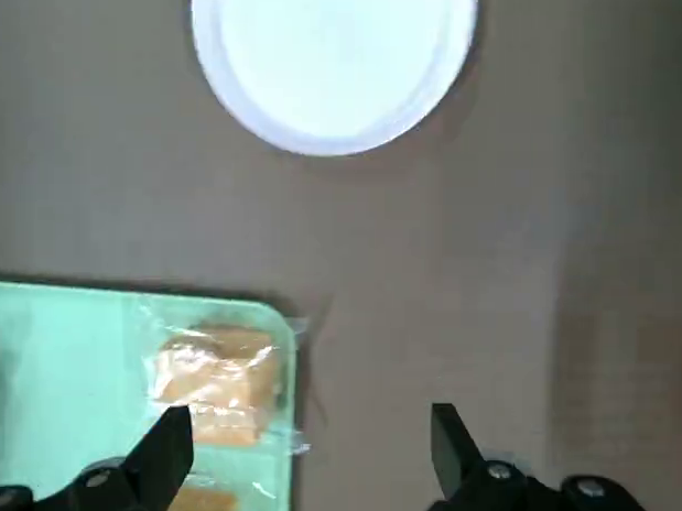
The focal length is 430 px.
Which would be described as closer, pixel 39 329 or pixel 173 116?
pixel 173 116

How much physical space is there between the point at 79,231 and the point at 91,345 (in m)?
0.091

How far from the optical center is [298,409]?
33.8 cm

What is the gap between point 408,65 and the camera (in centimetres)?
29.2

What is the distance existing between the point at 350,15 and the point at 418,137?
0.094m

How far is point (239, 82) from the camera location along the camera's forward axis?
11.82 inches

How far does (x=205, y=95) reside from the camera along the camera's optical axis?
30.7 centimetres

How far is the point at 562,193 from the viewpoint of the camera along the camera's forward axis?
0.990 ft

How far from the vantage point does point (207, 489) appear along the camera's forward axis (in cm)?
34.8

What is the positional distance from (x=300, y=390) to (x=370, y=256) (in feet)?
0.397

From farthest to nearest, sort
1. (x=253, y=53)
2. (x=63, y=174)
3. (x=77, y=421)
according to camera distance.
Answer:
(x=77, y=421), (x=63, y=174), (x=253, y=53)

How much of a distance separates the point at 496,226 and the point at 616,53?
13.8 cm

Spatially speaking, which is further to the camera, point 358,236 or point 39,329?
point 39,329

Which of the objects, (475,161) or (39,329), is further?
(39,329)

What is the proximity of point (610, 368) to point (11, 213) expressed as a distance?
1.556 feet

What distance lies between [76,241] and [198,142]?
12.6 centimetres

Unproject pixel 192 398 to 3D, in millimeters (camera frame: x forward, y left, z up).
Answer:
(294, 103, -99)

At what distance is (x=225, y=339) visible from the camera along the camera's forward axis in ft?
1.026

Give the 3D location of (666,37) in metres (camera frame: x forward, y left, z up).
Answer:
(0.284, -0.215, 0.144)

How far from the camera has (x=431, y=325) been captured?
1.054 ft

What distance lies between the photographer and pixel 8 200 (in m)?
0.328

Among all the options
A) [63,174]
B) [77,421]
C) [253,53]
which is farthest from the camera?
[77,421]

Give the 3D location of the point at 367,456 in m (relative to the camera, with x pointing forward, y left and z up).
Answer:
(0.340, -0.021, -0.162)
